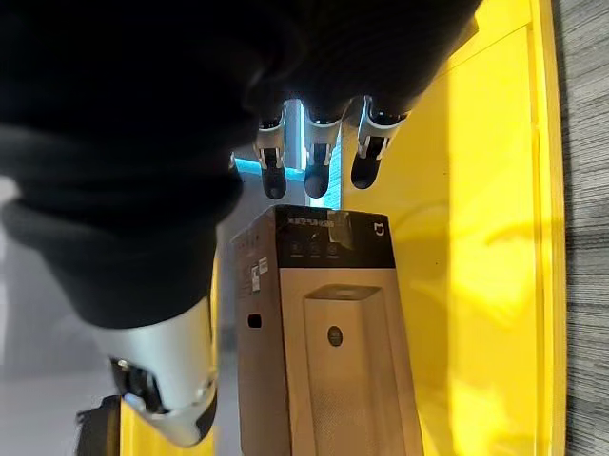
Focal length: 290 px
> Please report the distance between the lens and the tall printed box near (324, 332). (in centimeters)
51.1 cm.
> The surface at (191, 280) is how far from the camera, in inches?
3.0 in.
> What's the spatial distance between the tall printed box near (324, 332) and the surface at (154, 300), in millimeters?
472 mm.
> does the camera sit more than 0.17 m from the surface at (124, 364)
No.
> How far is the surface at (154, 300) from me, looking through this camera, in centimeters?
7.2 cm.
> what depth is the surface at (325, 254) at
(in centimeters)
54.4 cm.
